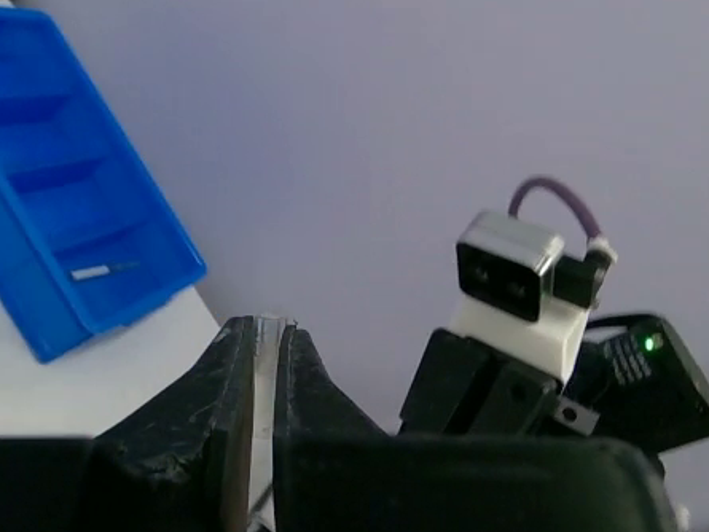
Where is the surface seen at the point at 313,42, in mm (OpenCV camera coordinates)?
(-48, -255, 710)

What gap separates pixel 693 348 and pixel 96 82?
780 mm

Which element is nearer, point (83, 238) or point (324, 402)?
point (324, 402)

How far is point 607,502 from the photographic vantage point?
0.034m

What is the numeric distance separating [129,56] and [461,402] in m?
0.684

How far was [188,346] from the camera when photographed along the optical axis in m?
0.733

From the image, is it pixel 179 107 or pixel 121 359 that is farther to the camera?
pixel 179 107

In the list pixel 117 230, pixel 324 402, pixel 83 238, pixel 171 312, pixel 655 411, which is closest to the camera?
pixel 324 402

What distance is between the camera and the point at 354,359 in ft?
2.673

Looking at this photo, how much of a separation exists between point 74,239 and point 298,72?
0.316 meters

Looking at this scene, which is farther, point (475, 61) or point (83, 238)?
point (475, 61)

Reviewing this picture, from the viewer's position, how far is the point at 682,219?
2.161 ft

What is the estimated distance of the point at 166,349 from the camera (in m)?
0.699

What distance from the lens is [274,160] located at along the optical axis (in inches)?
30.08

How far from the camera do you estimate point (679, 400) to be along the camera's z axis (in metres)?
0.327

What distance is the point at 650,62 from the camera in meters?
0.627

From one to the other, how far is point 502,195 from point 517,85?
116 mm

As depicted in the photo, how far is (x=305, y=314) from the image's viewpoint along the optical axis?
0.815 meters

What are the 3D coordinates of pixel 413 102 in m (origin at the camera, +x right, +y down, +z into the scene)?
(0.063, -0.180, 0.700)

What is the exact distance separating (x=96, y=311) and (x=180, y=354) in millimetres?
122

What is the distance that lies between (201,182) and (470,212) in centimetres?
34.2

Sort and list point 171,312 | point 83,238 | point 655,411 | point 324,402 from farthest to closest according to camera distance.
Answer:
point 171,312 > point 83,238 > point 655,411 > point 324,402

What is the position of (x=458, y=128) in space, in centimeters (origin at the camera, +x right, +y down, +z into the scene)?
(11.1, -15.0, 69.6)
